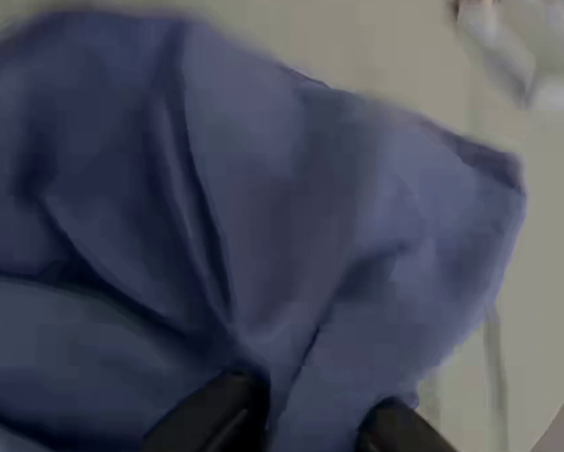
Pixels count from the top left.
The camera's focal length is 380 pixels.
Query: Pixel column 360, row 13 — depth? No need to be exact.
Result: about 301 millimeters
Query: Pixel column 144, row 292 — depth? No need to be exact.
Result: about 134 millimeters
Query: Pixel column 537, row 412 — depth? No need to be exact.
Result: about 191 millimeters
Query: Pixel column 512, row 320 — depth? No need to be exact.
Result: about 211 millimeters
